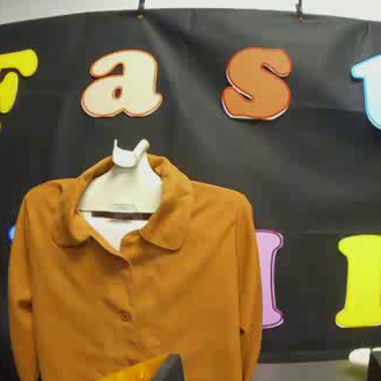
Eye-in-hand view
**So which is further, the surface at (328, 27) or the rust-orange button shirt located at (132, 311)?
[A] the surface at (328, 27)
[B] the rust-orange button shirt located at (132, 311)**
[A] the surface at (328, 27)

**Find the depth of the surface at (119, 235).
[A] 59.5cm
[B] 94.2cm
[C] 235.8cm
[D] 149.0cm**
[A] 59.5cm

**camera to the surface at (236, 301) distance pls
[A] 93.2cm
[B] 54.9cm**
[B] 54.9cm

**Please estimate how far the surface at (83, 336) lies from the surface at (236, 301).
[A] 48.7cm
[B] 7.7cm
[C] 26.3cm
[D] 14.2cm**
[C] 26.3cm

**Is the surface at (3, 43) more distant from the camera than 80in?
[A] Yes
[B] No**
[B] No

